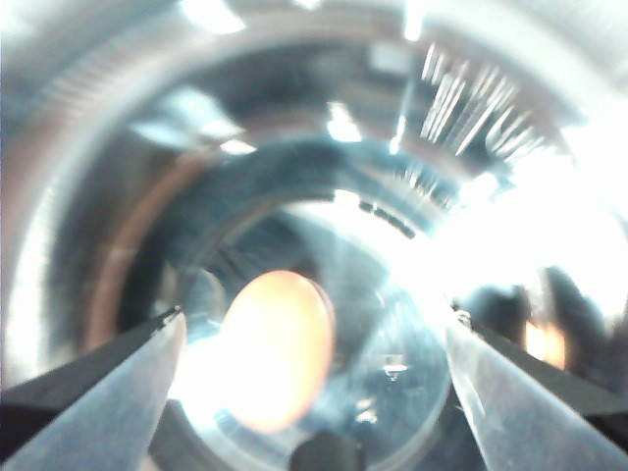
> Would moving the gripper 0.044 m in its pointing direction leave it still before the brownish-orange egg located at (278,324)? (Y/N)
Y
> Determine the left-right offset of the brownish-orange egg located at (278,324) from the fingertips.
left by 21 mm
